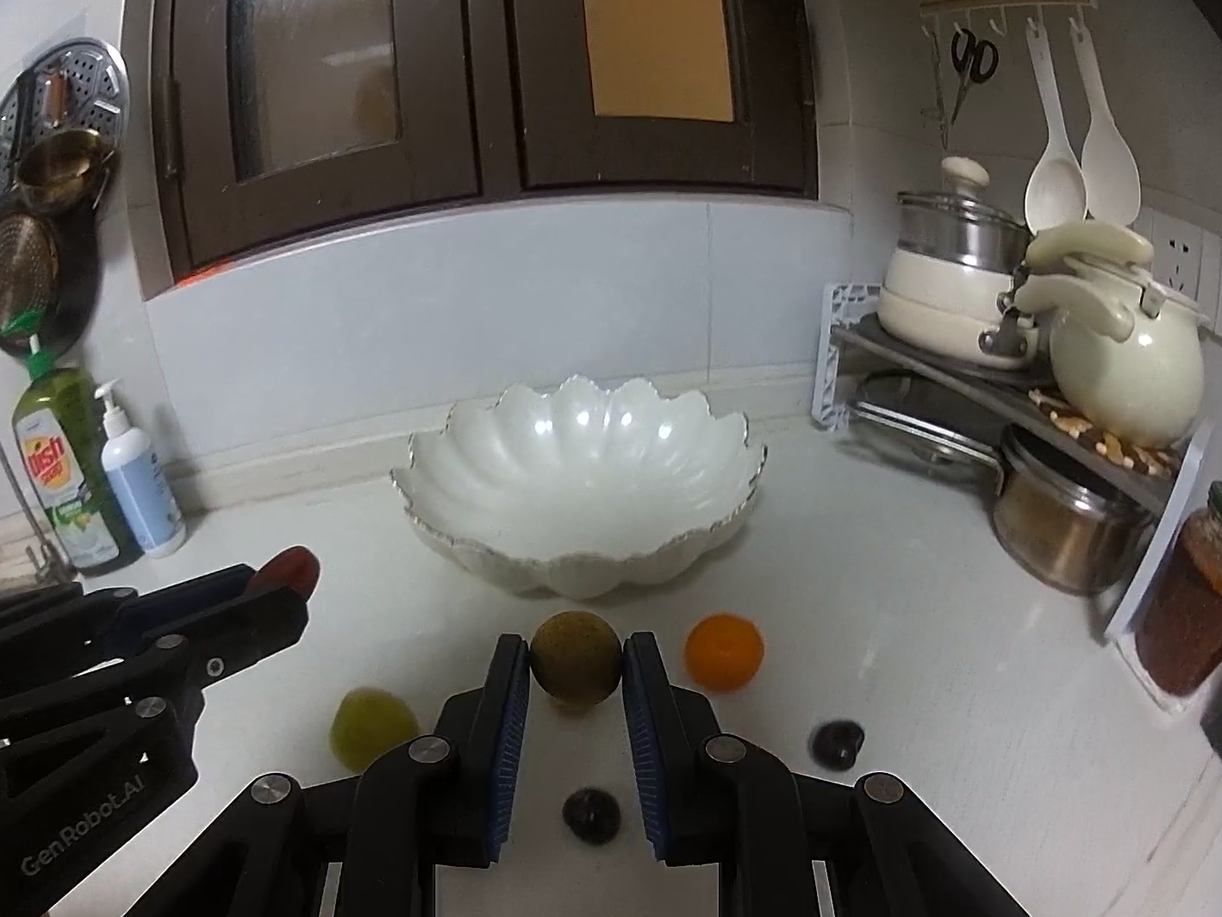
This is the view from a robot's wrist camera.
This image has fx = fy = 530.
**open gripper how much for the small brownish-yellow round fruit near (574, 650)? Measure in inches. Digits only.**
0.8

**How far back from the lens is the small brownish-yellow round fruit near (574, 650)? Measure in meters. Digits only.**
0.116

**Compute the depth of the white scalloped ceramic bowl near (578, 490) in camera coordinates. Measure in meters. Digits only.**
0.468

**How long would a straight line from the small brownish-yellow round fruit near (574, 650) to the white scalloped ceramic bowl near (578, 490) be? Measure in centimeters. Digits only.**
35.4

